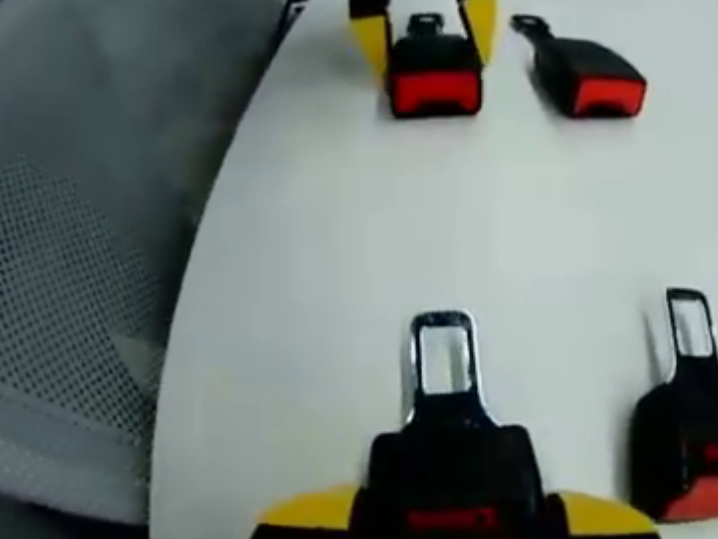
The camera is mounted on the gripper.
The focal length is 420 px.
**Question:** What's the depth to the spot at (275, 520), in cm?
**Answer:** 8

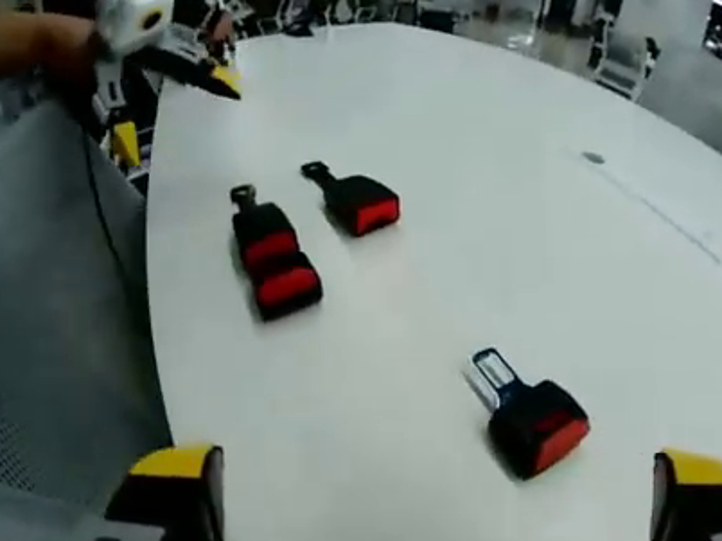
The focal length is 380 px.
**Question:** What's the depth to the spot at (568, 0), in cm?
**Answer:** 316

